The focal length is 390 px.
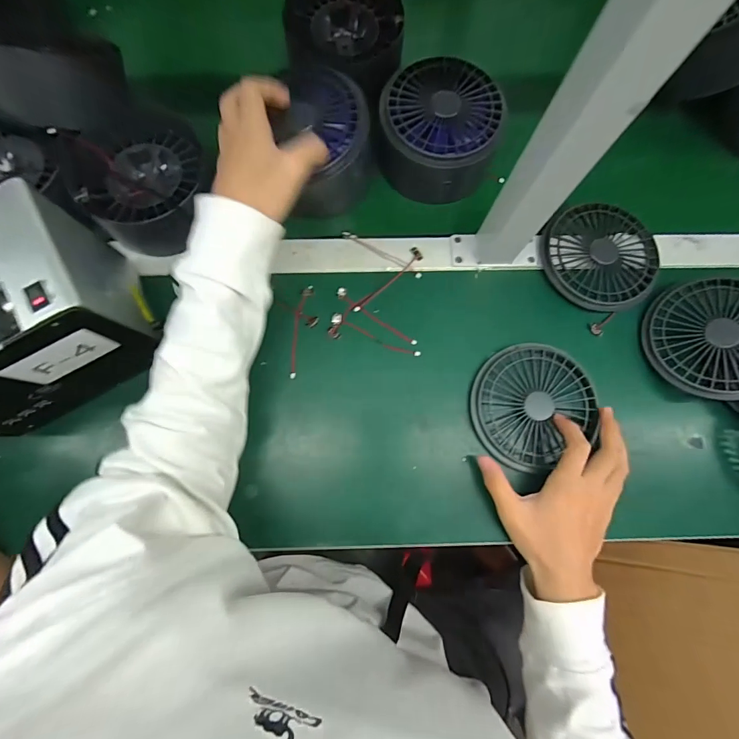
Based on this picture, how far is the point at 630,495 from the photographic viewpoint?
1.710ft

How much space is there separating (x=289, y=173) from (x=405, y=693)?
42.6 cm

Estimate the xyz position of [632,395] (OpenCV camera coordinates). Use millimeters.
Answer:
(326, 33, 479)

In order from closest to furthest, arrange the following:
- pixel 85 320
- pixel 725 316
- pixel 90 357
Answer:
pixel 85 320 → pixel 90 357 → pixel 725 316

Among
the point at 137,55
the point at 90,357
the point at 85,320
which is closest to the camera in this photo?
the point at 85,320

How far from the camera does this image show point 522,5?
0.578 metres

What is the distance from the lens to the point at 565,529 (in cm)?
35.5

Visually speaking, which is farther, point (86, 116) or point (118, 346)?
point (86, 116)

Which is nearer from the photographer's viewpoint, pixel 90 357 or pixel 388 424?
pixel 90 357

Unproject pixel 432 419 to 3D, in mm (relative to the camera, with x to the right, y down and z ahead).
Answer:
(69, 55, 423)

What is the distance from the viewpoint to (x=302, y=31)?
0.461 m

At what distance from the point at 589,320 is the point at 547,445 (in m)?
0.152

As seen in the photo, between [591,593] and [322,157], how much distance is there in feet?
1.511

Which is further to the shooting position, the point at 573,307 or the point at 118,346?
the point at 573,307

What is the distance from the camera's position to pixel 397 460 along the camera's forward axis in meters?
0.422

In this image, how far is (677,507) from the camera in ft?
1.566

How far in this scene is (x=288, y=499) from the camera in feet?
1.316

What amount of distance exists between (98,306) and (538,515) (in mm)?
423

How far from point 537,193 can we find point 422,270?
0.153 metres

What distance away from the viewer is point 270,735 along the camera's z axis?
0.630 ft

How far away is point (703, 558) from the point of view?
0.497 m

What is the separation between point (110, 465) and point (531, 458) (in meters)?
0.385

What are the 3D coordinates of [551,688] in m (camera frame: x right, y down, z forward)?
(0.162, 0.283, 0.343)
